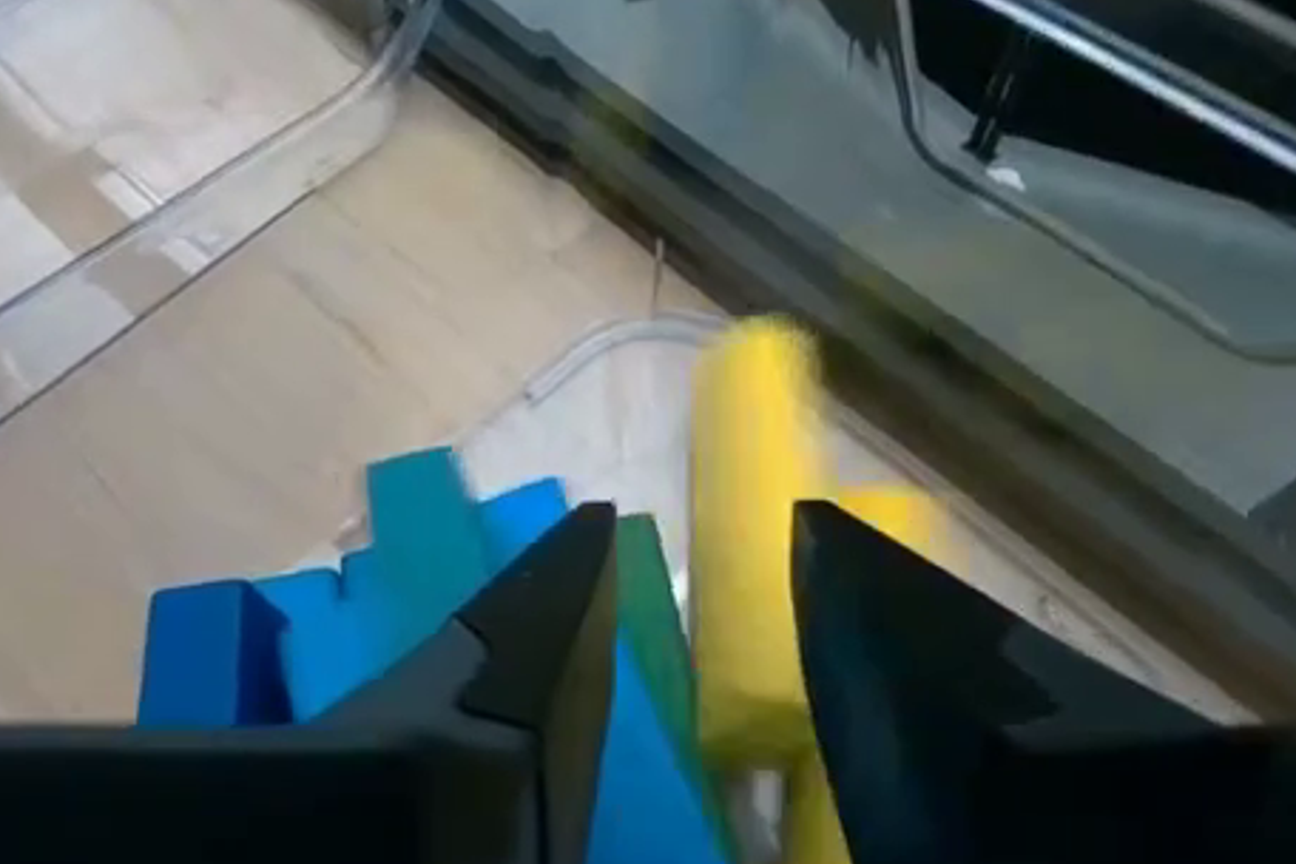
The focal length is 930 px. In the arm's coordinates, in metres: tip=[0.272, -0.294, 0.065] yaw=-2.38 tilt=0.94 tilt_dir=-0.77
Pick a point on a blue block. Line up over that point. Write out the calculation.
Blue block: pixel (217, 623)
Going straight down, the gripper lands at: (699, 651)
Error right in the image ≈ -0.070 m
Error up in the image ≈ -0.002 m
Image right, in the arm's axes = (cos(yaw), sin(yaw)) = (cos(-2.38), sin(-2.38)) = (-0.724, -0.690)
Image up, in the arm's axes = (-sin(yaw), cos(yaw)) = (0.690, -0.724)
Move = error right × image right + error up × image up = -0.070 × (-0.724, -0.690) + (-0.002) × (0.690, -0.724) = (0.049, 0.050) m
Goal = tip + move = (0.272, -0.294) + (0.049, 0.050) = (0.321, -0.244) m
Length of the move = √(0.049² + 0.050²) = 0.070 m
Already lined up (within 0.02 m)? 0.070 ≥ 0.02, so no
